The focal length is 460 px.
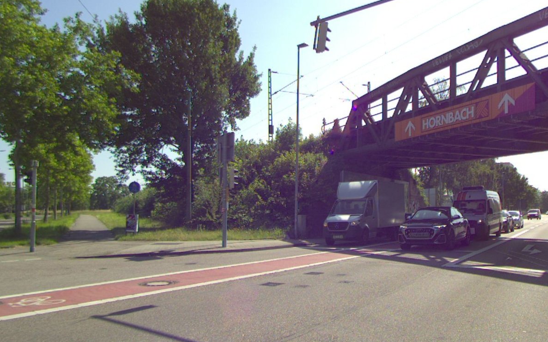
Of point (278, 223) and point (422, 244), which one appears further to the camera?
point (278, 223)

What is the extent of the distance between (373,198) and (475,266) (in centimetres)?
1051

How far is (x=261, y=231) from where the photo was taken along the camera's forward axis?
79.9 feet

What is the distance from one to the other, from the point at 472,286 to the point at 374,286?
6.50 feet

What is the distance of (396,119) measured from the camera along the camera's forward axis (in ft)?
85.3

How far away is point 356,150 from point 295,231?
7.98 m

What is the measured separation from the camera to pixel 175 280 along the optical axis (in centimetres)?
1058

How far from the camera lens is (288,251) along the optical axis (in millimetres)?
17681

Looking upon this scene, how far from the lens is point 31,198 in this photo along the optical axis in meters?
18.6

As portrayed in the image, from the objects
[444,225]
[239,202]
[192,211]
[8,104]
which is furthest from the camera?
[192,211]

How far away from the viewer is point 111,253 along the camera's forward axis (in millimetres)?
16729

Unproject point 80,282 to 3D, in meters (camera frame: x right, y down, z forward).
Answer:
(-4.44, 2.47, 10.72)

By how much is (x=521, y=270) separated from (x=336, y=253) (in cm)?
669

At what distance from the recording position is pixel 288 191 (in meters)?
27.9

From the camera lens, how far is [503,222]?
29368 mm

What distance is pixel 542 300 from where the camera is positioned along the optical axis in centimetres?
743

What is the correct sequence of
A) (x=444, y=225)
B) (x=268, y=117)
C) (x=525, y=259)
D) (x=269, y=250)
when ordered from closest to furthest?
(x=525, y=259)
(x=444, y=225)
(x=269, y=250)
(x=268, y=117)

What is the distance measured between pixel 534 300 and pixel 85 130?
22281 mm

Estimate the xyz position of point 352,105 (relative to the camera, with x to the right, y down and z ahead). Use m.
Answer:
(5.29, -4.20, 30.34)

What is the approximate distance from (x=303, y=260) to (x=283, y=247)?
5.67 metres

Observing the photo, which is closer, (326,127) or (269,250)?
(269,250)

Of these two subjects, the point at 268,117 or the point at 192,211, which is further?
the point at 268,117

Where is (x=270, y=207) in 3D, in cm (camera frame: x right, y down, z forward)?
(-15, 205, 2673)
